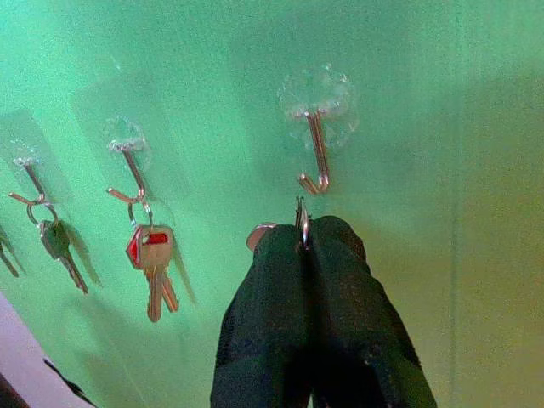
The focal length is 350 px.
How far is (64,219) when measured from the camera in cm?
19.3

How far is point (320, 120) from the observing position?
0.099 m

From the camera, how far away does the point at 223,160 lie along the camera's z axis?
12.3 cm

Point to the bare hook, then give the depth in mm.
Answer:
[320,155], 103 mm

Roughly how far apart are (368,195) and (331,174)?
1.3cm

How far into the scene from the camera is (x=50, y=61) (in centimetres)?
13.8

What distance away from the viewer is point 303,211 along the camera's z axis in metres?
0.105

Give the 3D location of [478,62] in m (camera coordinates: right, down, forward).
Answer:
(0.045, -0.030, 0.075)

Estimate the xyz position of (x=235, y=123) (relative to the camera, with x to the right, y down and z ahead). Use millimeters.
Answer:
(-12, -25, 113)

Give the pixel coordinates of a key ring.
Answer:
(300, 223)

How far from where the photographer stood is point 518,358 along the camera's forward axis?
102 mm

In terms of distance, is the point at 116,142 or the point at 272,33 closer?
the point at 272,33

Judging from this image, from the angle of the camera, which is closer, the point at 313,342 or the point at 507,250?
the point at 313,342

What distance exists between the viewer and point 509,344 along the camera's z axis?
102 millimetres

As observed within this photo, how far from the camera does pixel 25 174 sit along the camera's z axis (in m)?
0.188

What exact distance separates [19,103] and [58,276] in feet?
0.420

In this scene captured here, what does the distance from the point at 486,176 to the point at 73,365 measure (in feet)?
1.251

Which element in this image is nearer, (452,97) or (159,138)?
(452,97)

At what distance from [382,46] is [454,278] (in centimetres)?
6.9
